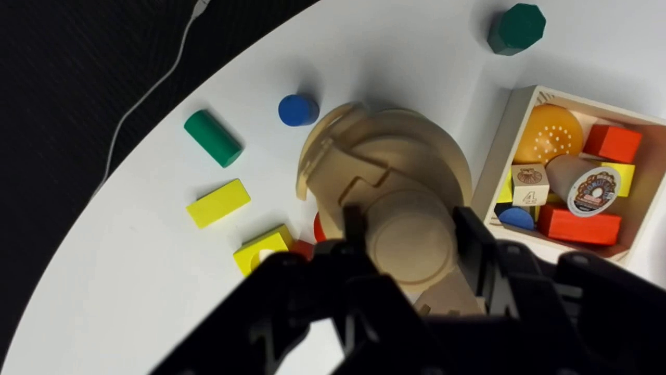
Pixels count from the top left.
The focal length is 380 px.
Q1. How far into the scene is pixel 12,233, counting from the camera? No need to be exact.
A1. approx. 138 cm

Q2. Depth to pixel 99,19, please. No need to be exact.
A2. approx. 118 cm

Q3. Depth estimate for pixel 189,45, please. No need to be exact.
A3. approx. 117 cm

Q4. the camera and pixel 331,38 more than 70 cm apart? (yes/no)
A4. no

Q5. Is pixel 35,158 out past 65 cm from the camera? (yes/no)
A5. yes

